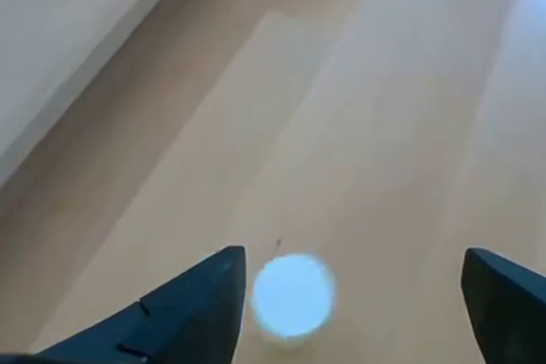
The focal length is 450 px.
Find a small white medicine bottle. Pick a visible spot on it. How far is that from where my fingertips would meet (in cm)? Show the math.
Where the fingertips would meet: at (355, 273), depth ≈ 11.0 cm
Small white medicine bottle: at (291, 294), depth ≈ 14.9 cm
Forward = object depth - fingertip depth = 14.9 - 11.0 = 3.9 cm
Right of the fingertips ≈ -1.7 cm
Down from the fingertips ≈ 1.4 cm
Straight-line distance = √(forward² + right² + down²) = √(3.9² + (-1.7)² + 1.4²) = 4.5 cm
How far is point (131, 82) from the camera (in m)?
0.25
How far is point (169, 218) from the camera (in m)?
0.22
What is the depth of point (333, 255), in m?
0.22
